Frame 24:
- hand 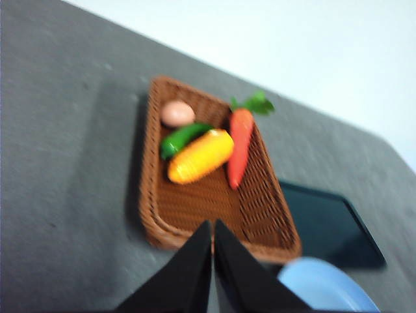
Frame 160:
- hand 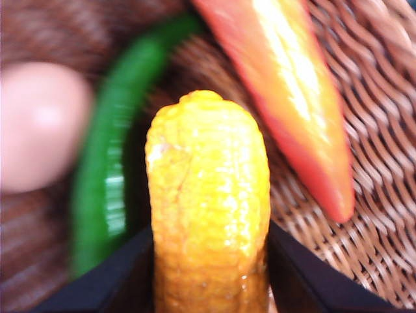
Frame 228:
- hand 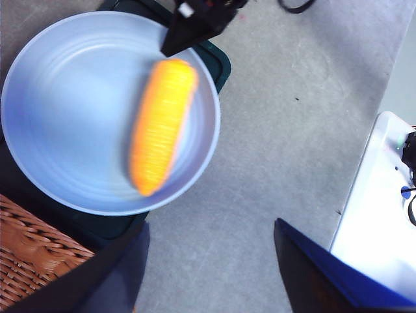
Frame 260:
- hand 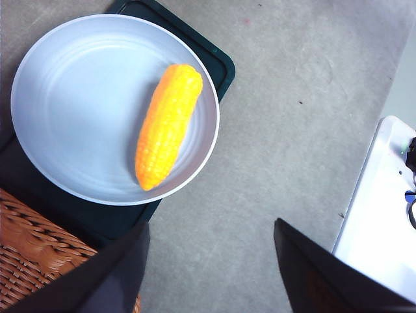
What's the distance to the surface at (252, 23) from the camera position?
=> 415 millimetres.
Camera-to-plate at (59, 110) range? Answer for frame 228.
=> 306 millimetres.
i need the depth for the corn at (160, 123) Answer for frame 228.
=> 292 millimetres.
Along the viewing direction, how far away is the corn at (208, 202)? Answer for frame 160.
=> 88 millimetres.
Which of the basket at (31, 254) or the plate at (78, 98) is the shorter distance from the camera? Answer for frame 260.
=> The basket.
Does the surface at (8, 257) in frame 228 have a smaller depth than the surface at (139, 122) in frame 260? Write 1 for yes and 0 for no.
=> 1
